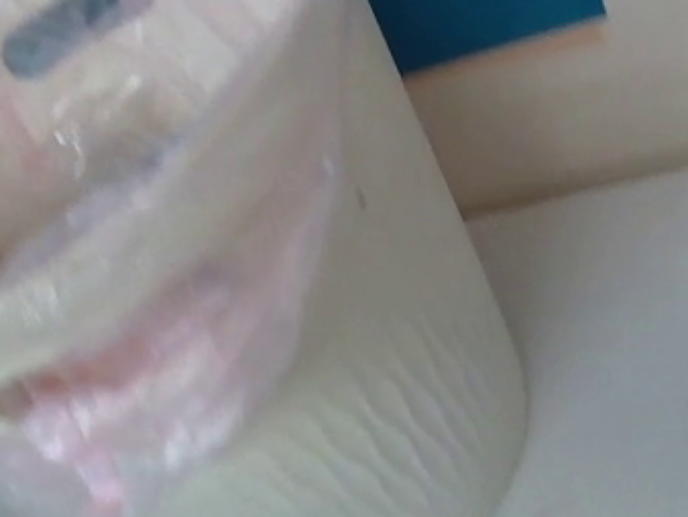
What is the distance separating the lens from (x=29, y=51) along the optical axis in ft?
1.36

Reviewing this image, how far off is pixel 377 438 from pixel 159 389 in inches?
4.50

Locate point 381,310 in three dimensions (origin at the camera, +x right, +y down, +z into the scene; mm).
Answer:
(14, 19, 296)

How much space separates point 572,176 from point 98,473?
38.5cm

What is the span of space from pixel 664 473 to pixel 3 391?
0.32m

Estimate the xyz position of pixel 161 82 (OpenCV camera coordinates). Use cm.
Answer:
(-10.0, -9.7, 44.2)

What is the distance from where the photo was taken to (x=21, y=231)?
42.8cm

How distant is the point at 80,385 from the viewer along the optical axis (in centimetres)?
23.3

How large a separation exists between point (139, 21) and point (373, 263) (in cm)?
22.3

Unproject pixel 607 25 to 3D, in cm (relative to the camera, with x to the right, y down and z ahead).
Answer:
(14.8, -13.1, 44.1)

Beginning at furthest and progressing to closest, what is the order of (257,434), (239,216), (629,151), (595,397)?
(629,151), (595,397), (257,434), (239,216)

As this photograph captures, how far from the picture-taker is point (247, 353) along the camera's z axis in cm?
24.0

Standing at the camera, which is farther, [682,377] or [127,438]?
[682,377]

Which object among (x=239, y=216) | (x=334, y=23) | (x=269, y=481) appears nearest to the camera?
(x=239, y=216)

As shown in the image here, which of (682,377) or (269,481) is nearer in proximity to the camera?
(269,481)

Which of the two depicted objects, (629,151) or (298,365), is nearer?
(298,365)

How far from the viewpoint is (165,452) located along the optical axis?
242 mm

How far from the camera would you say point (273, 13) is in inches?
15.68

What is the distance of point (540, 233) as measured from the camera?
0.53 metres

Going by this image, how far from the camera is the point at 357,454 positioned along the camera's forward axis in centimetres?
31.9

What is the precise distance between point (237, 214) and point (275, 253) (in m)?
0.02

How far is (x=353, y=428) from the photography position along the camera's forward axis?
0.31 meters

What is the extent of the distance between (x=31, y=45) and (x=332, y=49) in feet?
0.77
